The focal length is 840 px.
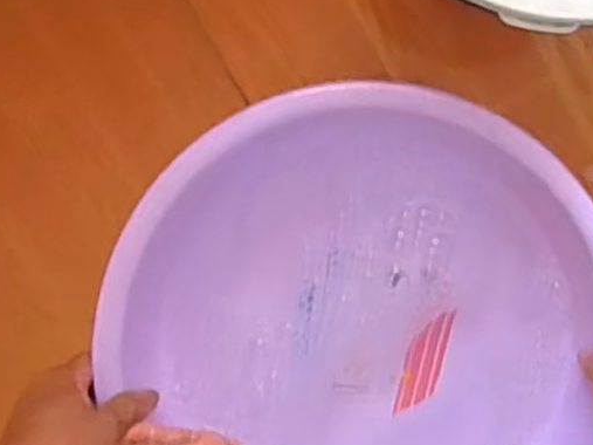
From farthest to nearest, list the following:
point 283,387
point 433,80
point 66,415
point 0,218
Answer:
point 0,218
point 433,80
point 283,387
point 66,415

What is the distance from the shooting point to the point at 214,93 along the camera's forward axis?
769mm

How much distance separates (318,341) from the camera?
2.078ft

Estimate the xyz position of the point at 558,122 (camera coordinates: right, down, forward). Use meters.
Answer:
(0.233, -0.089, 0.724)

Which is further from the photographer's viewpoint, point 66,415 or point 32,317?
point 32,317

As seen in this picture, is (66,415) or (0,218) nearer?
(66,415)

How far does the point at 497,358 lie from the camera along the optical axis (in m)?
0.62

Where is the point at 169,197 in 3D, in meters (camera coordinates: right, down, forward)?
(-0.078, -0.015, 0.534)

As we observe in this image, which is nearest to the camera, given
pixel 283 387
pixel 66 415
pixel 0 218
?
pixel 66 415

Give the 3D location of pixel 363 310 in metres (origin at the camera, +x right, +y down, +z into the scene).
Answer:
(0.051, 0.067, 0.628)

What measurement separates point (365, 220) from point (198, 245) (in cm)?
11.8

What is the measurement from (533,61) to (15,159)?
1.574ft

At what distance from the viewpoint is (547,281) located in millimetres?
591

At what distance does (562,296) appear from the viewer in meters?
0.58

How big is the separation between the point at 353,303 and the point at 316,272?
40mm

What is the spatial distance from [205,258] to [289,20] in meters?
0.26

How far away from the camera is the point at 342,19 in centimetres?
73.5

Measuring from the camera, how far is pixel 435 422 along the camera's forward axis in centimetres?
64.0

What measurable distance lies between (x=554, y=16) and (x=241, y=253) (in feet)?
0.92

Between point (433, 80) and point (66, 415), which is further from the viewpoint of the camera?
point (433, 80)

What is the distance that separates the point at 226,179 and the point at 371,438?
23.2 centimetres

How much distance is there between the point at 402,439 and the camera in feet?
2.11

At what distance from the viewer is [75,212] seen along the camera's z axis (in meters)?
0.81
